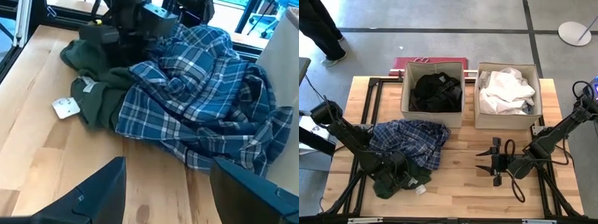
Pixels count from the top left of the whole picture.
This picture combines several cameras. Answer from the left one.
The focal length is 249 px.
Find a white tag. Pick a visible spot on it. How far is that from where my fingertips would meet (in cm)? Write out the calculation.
Where the fingertips would meet: pixel (171, 167), depth ≈ 10.9 cm
White tag: pixel (65, 106), depth ≈ 42.4 cm
Forward = object depth − fingertip depth = 42.4 − 10.9 = 31.5 cm
Right of the fingertips ≈ -15.1 cm
Down from the fingertips ≈ -5.0 cm
Distance = √(forward² + right² + down²) = √(31.5² + (-15.1)² + (-5.0)²) = 35.3 cm
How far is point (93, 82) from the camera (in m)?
0.415
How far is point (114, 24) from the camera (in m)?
0.400
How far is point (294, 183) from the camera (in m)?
0.317
